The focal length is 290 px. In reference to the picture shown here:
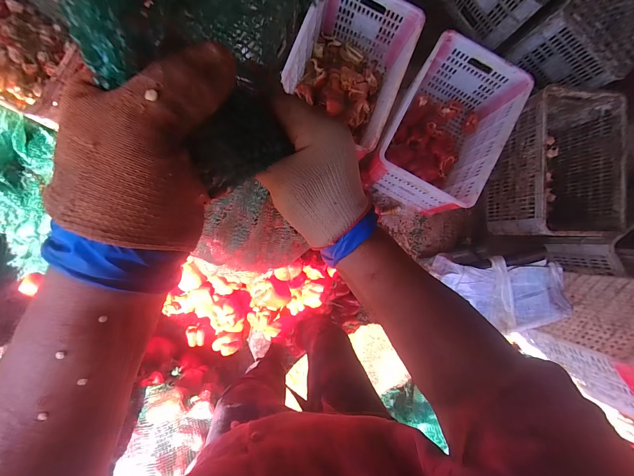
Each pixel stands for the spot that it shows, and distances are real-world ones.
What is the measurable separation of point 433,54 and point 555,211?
87.1 centimetres

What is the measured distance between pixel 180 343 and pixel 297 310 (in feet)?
1.473

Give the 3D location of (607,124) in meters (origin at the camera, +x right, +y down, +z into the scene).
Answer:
(1.080, -0.421, 1.066)

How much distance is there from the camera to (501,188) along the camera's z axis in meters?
1.153

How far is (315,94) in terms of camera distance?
1.101m

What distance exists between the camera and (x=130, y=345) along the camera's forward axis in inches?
6.83

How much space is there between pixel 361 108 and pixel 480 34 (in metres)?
0.616

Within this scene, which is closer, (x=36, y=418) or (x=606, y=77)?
(x=36, y=418)

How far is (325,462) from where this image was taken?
0.217m

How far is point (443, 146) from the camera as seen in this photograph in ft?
3.716

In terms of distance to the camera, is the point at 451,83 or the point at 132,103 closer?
the point at 132,103

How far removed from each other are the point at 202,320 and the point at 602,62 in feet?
5.677

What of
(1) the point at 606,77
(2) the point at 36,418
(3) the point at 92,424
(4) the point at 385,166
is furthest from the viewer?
(1) the point at 606,77

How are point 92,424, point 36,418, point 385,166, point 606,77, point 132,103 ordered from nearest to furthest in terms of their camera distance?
point 132,103
point 36,418
point 92,424
point 385,166
point 606,77

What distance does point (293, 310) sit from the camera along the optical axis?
1083 millimetres

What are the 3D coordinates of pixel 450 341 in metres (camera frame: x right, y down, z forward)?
(0.104, 0.081, 0.223)

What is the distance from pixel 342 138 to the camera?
20.1 centimetres

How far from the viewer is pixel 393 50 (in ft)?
3.723

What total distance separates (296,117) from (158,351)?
1.122 metres

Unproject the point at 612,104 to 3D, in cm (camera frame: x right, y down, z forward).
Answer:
(107.9, -48.6, 104.6)

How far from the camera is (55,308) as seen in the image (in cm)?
13.4

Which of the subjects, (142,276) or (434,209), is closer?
(142,276)

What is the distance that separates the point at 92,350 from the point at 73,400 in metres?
0.030
